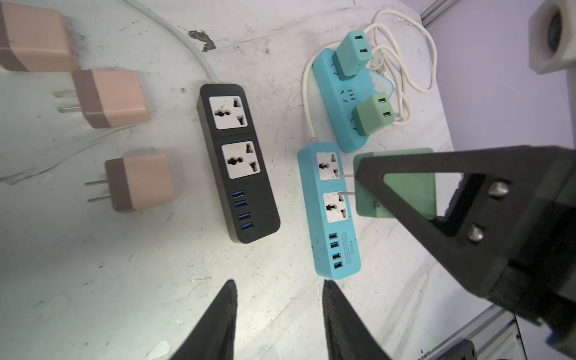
- Which of the surface at (97, 79) and the surface at (271, 83) is the camera farther from?
- That would be the surface at (271, 83).
- Which of the surface at (359, 203) and the surface at (98, 144) is the camera farther from?
- That would be the surface at (98, 144).
- What depth does the camera see the surface at (172, 305) at (cm)? Roughly is fine.
- 18 cm from the camera.
